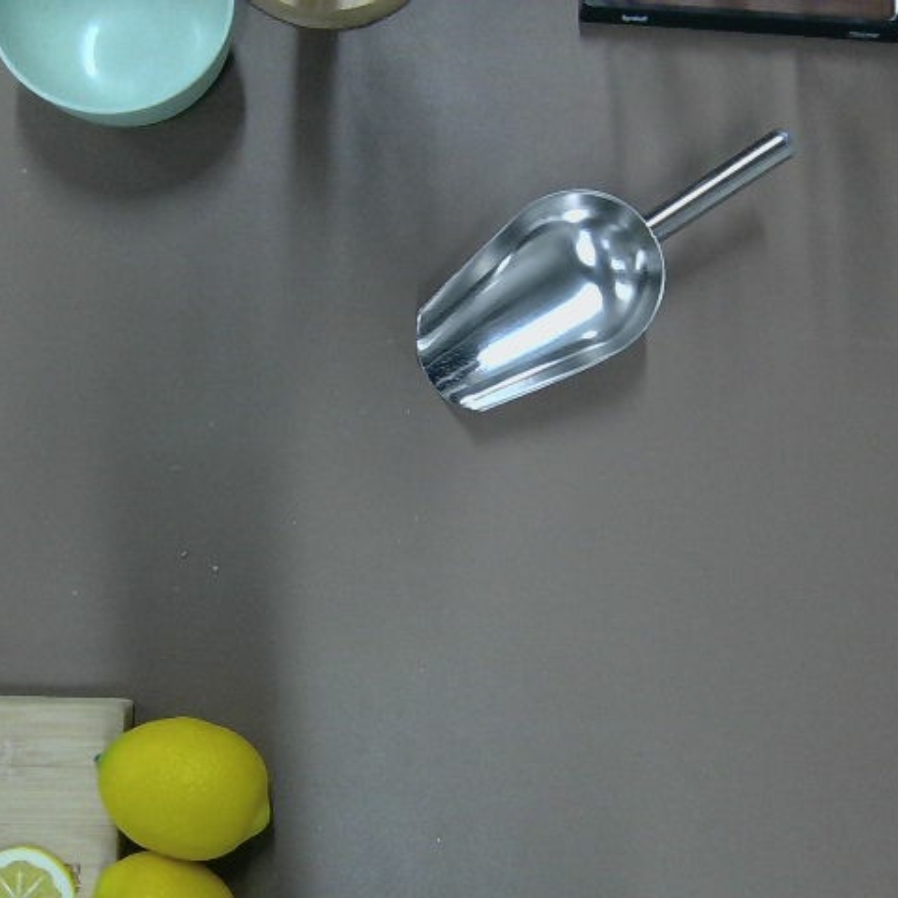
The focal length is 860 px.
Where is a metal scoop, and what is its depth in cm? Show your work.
Position in the image: (564, 289)
Edge pixels: (548, 194), (656, 309)
Apparent size = sqrt((656 - 548)**2 + (309 - 194)**2) = 158 px
Physical size ~ 8.8 cm
Depth = focal length * physical size / apparent size = 860 * 8.8 / 158 = 47.9 cm
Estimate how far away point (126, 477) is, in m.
0.496
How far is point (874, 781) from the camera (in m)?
0.496
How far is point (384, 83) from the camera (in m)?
0.529
